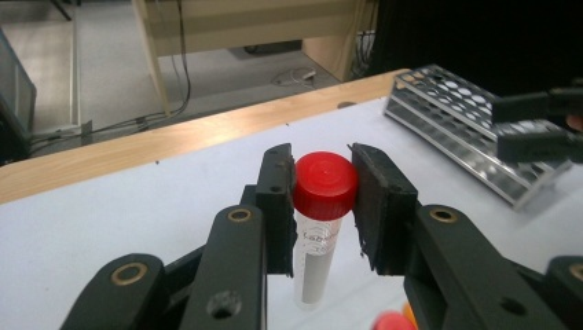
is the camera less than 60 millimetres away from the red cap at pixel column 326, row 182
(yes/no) No
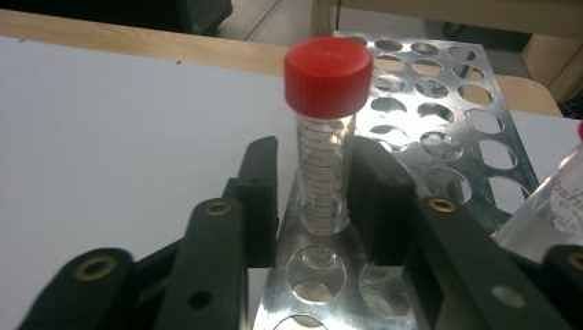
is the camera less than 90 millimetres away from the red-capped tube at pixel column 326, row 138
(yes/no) Yes
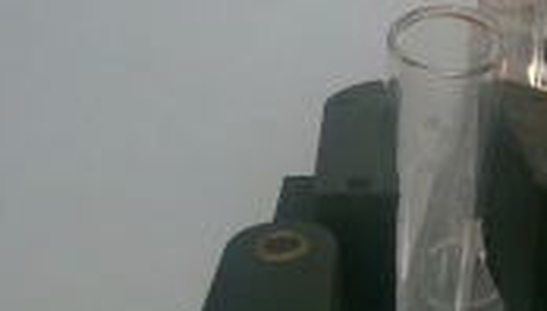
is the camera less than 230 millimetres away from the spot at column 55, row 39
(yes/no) No
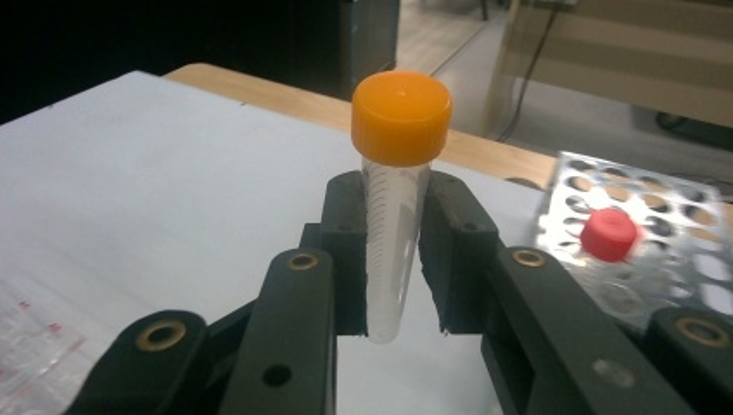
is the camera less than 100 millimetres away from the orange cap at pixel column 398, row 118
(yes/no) Yes
